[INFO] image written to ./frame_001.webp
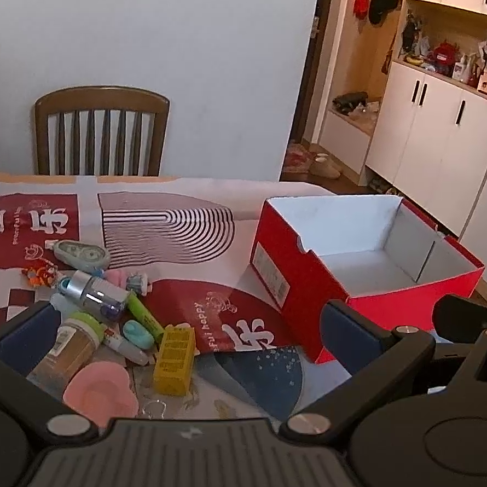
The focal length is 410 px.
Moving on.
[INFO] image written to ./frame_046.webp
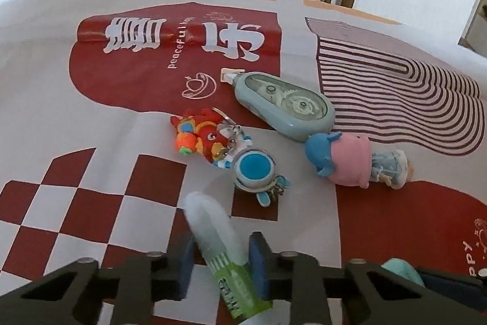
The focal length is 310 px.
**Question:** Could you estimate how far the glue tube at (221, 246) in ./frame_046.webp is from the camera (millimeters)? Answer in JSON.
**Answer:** {"answer_mm": 141}

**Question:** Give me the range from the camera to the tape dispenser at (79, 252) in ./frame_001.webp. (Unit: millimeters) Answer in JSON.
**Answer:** {"answer_mm": 532}

